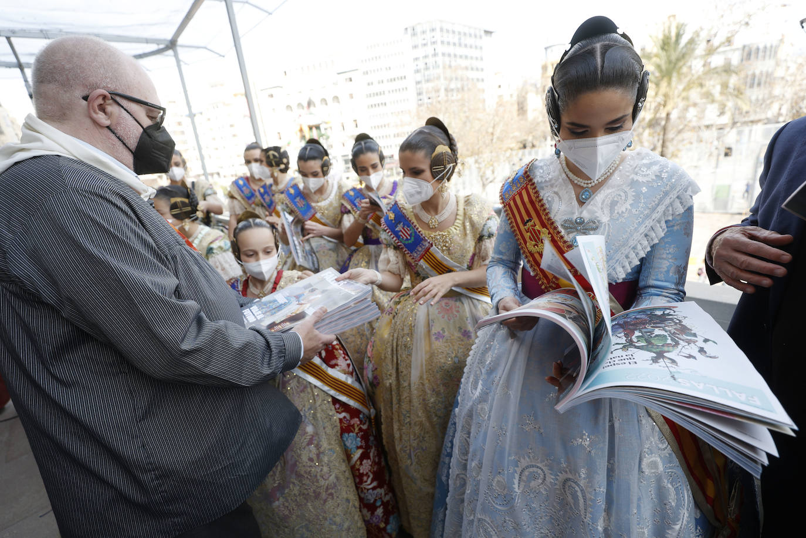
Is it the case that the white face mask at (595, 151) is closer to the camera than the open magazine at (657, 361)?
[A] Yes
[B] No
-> B
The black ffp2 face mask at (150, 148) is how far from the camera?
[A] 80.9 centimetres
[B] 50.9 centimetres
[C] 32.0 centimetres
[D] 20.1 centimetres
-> A
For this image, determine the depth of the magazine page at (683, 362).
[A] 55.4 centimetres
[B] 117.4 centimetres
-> A
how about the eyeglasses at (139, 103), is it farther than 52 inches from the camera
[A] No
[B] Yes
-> A
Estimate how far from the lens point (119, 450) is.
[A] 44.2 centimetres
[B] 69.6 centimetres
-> B
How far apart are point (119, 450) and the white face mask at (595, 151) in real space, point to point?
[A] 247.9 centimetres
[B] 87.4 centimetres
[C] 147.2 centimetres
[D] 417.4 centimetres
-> B
